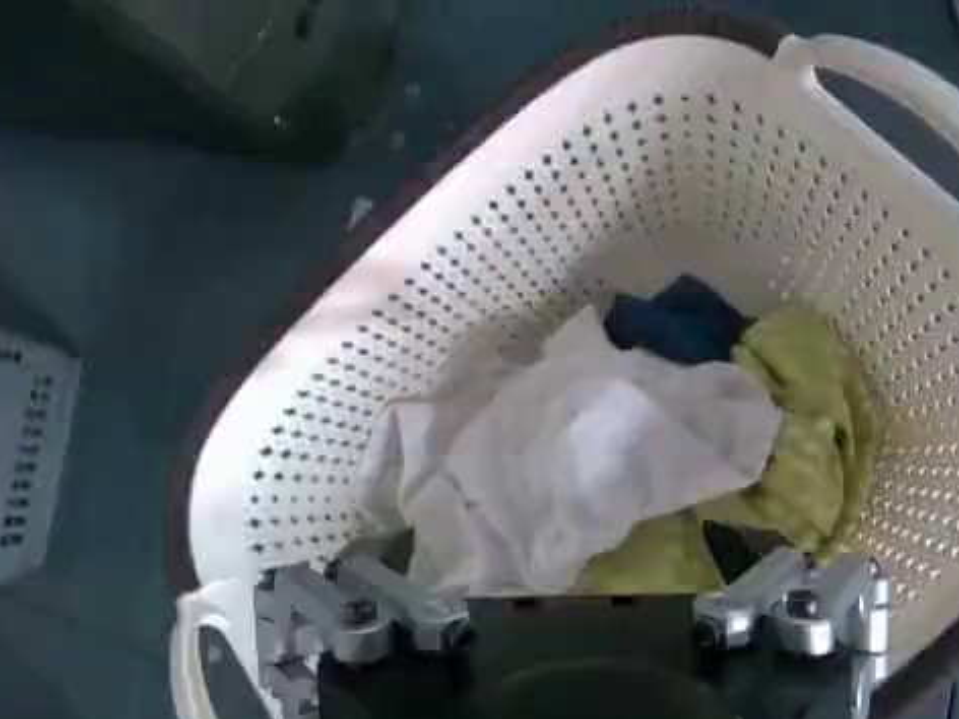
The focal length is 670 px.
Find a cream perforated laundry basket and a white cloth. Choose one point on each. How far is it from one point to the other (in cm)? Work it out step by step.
Cream perforated laundry basket: at (677, 159), depth ≈ 40.7 cm
White cloth: at (549, 451), depth ≈ 38.0 cm
Offset across the image ≈ 19.2 cm
Depth offset = 40.7 − 38.0 = 2.7 cm
Distance = √(offset across the image² + depth offset²) = √(19.2² + 2.7²) = 19.4 cm
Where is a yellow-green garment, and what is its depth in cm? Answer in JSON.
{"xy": [803, 502], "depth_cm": 37.6}
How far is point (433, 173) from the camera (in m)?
0.340
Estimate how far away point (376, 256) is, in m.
0.353
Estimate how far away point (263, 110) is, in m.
0.552
